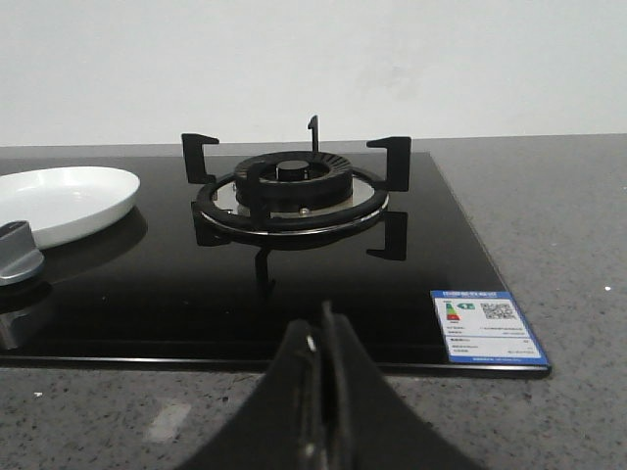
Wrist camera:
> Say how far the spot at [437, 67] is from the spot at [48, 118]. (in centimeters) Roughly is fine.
About 58 cm, straight-line.
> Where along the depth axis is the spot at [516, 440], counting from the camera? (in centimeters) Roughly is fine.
The spot at [516, 440] sits about 20 cm away.
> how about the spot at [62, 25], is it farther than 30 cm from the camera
yes
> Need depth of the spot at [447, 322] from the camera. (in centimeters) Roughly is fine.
I'd estimate 26 cm.
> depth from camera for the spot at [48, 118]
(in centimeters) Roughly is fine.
About 74 cm.
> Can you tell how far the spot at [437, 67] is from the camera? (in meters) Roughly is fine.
Roughly 0.67 m from the viewpoint.
